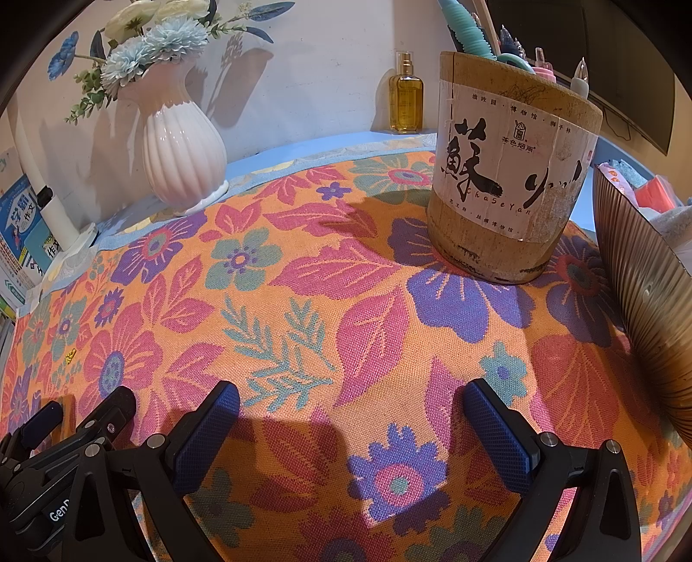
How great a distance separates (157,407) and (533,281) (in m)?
0.237

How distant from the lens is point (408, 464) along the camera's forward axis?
0.092m

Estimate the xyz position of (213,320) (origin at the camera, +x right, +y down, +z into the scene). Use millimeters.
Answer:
(-80, 8, 145)

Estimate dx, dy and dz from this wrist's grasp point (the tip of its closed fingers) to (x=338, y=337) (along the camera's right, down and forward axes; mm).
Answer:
(-6, -22, 2)

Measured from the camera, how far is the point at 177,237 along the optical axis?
204mm

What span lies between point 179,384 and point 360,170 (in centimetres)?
23.4

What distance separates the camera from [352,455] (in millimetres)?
96

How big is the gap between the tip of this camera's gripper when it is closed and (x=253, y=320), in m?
0.062

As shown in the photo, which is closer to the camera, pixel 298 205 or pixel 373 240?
pixel 373 240

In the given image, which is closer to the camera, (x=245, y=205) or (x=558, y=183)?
(x=558, y=183)

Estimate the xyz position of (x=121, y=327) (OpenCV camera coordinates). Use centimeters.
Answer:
(-17.2, 1.5, 14.9)

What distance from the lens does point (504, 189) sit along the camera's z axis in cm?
10.1

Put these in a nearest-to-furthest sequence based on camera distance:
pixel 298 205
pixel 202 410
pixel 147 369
pixel 202 410
pixel 147 369
pixel 298 205

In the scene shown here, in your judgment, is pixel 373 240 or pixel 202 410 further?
pixel 373 240

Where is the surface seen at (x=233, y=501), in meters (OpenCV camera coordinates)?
(-0.049, 0.083, 0.084)

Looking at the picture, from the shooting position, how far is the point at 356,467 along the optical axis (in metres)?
0.093

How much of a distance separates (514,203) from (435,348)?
81 mm

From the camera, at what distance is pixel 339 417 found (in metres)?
0.107

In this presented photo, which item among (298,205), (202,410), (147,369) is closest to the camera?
(202,410)

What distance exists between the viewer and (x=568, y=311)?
4.89 inches

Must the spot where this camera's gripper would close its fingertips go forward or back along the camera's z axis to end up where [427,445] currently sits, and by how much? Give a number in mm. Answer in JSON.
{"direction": "back", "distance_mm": 34}

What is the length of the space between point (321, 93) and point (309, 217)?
25.9 centimetres

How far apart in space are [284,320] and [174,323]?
78 millimetres

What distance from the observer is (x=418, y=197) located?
202mm

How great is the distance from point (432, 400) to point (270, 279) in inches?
4.52

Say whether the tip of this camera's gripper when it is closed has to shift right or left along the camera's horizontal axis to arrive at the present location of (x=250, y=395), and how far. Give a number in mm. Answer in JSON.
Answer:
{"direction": "left", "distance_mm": 47}

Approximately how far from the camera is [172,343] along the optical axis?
5.40 inches
